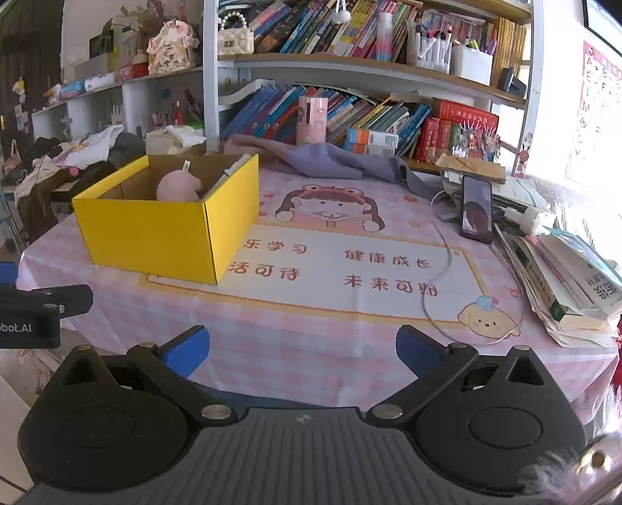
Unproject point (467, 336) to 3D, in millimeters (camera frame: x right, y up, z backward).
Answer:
(205, -96, -307)

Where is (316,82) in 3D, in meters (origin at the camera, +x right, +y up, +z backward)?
(0.049, 0.599, -0.857)

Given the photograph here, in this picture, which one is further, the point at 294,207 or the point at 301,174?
the point at 301,174

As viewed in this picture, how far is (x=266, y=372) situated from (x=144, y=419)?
34.0 cm

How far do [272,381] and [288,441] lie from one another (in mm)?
359

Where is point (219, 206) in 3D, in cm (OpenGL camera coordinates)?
(-10.1, 6.4, -34.4)

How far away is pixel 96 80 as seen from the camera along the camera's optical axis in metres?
0.790

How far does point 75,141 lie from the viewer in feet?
2.562

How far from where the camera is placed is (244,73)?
2.964ft

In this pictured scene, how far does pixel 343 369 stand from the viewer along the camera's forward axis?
333 mm

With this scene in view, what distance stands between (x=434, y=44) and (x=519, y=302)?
2.102ft

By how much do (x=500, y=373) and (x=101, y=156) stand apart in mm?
1030

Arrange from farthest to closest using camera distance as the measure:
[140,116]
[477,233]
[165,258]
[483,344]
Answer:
[140,116]
[477,233]
[165,258]
[483,344]

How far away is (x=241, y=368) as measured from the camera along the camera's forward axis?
375 millimetres

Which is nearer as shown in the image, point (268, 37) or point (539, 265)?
point (539, 265)

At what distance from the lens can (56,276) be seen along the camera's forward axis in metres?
0.382

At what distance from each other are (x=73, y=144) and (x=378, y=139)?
106.6 cm

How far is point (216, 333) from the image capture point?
33.9 centimetres

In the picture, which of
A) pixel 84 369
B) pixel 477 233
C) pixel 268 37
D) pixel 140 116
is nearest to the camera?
pixel 84 369

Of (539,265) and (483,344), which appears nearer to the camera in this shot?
(483,344)

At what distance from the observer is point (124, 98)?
80.8cm

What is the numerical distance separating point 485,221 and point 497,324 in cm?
27.4

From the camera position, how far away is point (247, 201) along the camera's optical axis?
451mm
